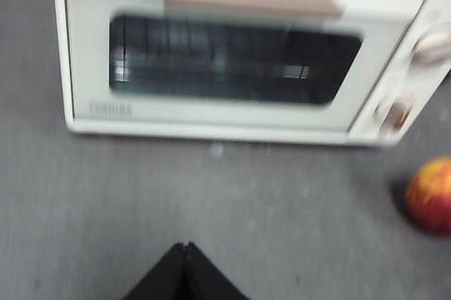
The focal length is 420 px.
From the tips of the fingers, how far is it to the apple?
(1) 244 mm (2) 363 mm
2

